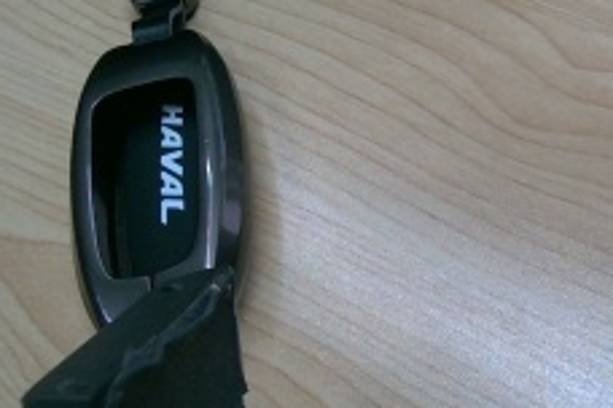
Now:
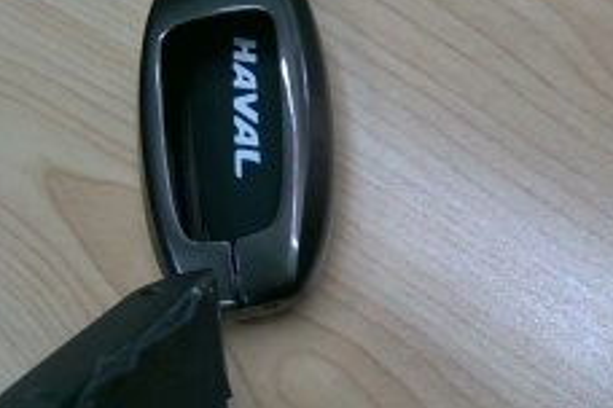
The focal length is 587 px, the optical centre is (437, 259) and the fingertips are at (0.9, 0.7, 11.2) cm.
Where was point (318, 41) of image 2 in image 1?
[238, 102]
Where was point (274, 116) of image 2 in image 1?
[192, 164]
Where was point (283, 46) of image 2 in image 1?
[202, 106]
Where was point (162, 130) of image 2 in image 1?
[91, 184]
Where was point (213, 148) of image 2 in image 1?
[142, 200]
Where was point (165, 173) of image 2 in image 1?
[92, 221]
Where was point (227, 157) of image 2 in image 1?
[154, 206]
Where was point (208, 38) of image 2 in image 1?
[141, 109]
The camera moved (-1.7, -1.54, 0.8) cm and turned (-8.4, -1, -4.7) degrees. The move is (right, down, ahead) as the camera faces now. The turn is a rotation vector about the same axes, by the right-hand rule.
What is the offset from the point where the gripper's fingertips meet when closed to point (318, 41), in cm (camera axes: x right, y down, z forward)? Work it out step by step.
Match in image 1: (238, 102)
Lens distortion: small
Corrected for the turn = (238, 102) rotated by (8.4, 1, 4.7) degrees = (257, -10)
Parallax in x = 257 - 318 = -61 px
Pixels from centre = 257 - 437 = -180 px
Depth = (focal length · move right - pixels from centre · move ahead) / parallax = (587 · (-1.7) - (-180) · 0.8) / (-61) = (-997.9 - (-144)) / (-61) = -853.9 / (-61) = 14.0 cm
Right of the camera = (x - centre x) · depth / focal length = (318 - 437) · 14.0 / 587 = -2.8 cm
Down from the camera = (y - centre y) · depth / focal length = (41 - 259) · 14.0 / 587 = -5.2 cm
From the fingertips = (right, down, depth) - fingertips = (-2.8, -5.2, 14.0) - (0.9, 0.7, 11.2) = (-3.7, -5.9, 2.8) cm
Would the fingertips close on that exact spot? no
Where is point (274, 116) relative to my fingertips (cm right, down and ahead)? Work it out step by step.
Match in image 1: (192, 164)
Lens distortion: small
Corrected for the turn = (192, 164) rotated by (8.4, 1, 4.7) degrees = (207, 54)
Parallax in x = 207 - 274 = -67 px
Pixels from centre = 207 - 437 = -230 px
Depth = (focal length · move right - pixels from centre · move ahead) / parallax = (587 · (-1.7) - (-230) · 0.8) / (-67) = (-997.9 - (-184)) / (-67) = -813.9 / (-67) = 12.1 cm
Right of the camera = (x - centre x) · depth / focal length = (274 - 437) · 12.1 / 587 = -3.4 cm
Down from the camera = (y - centre y) · depth / focal length = (116 - 259) · 12.1 / 587 = -2.9 cm
From the fingertips = (right, down, depth) - fingertips = (-3.4, -2.9, 12.1) - (0.9, 0.7, 11.2) = (-4.3, -3.6, 0.9) cm
Would the fingertips close on that exact spot? no
